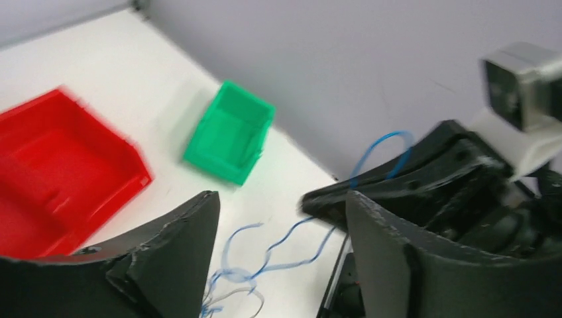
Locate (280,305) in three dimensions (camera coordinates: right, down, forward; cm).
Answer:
(-0.5, 25.0, 49.7)

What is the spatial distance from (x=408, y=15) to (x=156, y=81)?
1.607 feet

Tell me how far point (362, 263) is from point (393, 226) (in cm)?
3.4

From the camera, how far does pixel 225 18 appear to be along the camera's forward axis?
643 millimetres

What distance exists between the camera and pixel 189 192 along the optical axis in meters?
0.510

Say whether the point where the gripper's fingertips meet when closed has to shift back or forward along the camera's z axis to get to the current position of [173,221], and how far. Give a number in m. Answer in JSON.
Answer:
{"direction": "back", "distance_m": 0.051}

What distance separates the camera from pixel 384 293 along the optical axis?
0.094 meters

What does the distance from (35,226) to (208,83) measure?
41.7 centimetres

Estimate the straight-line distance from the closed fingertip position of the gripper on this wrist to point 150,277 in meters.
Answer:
0.082

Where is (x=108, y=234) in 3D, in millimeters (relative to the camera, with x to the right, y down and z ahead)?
(-257, 107, 420)

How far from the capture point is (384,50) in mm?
536

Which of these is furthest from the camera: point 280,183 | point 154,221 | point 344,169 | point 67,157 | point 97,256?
point 344,169

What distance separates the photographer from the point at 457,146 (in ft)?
0.613

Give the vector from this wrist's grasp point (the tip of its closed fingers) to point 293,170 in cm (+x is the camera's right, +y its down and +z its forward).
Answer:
(2.3, 0.3, 50.9)

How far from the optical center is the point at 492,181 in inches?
6.69

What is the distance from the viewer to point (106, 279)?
0.058 m

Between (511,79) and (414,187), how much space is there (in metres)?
0.082

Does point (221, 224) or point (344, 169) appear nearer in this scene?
point (221, 224)

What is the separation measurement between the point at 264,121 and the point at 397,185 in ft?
1.501

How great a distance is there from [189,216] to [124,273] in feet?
0.140

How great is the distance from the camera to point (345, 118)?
0.666 metres

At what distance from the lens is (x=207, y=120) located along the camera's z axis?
508mm

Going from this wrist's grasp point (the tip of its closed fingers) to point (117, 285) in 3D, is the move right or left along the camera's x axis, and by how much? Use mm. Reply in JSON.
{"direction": "left", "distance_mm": 34}

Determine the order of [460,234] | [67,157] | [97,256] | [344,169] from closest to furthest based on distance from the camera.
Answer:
1. [97,256]
2. [460,234]
3. [67,157]
4. [344,169]

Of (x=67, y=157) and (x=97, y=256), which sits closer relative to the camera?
(x=97, y=256)

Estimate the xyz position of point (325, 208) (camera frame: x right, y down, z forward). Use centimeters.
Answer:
(3.0, 3.4, 20.9)

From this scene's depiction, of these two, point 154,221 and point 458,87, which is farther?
point 458,87
